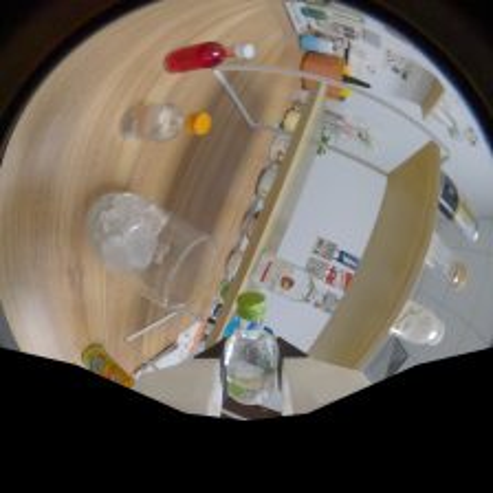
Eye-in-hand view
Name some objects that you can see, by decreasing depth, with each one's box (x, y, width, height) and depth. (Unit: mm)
glass jar: [224, 251, 20, 29], 643 mm
glass jar: [271, 134, 20, 31], 542 mm
wooden shelf: [207, 81, 119, 267], 198 mm
white bottle: [251, 253, 88, 62], 196 mm
clear bottle with orange cap: [121, 103, 90, 38], 115 mm
clear plastic cup: [86, 194, 132, 116], 114 mm

